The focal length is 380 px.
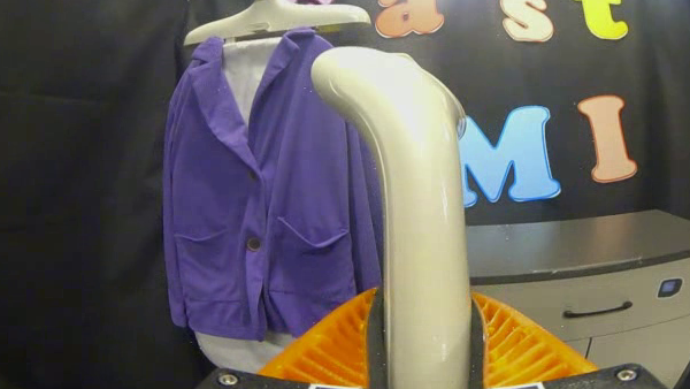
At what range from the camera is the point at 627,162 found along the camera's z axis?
2.825 feet

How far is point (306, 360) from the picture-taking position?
0.310ft

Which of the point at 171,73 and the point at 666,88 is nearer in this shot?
the point at 666,88

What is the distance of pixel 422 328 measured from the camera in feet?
0.342

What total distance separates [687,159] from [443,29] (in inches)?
34.94

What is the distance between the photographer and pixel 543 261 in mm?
507

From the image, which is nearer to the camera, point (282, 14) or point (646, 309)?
point (646, 309)

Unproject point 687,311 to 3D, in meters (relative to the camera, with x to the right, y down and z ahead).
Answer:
(0.521, 0.262, 0.396)

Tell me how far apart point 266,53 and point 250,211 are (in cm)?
29.8

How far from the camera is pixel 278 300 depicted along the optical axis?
1.769ft

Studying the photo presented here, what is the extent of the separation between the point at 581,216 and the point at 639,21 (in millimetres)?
795

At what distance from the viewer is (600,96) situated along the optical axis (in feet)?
2.900

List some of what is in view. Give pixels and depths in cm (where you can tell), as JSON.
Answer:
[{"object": "grey cabinet", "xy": [607, 276], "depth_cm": 44.3}, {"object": "white hanger", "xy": [275, 13]}, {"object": "purple jacket", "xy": [259, 196], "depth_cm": 55.9}, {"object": "cream garment steamer", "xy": [418, 229], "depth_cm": 12.0}]

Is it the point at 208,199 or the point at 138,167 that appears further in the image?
the point at 138,167

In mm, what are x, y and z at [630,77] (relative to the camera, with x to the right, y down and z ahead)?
(864, -381, 854)

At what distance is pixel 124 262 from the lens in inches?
39.42

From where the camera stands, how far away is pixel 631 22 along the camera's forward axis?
841mm

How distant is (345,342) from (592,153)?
3.472 feet
